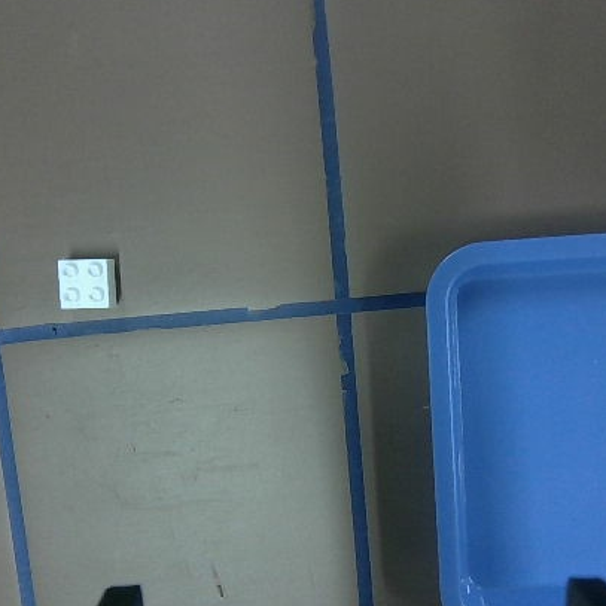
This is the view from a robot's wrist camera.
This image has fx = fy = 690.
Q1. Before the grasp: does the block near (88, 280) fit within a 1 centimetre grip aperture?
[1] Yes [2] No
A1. 2

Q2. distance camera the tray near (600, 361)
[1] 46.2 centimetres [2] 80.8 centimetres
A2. 1

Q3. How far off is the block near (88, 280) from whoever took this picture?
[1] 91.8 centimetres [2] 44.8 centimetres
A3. 2

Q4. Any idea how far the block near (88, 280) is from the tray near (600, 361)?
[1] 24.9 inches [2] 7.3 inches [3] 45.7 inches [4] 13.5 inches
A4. 4

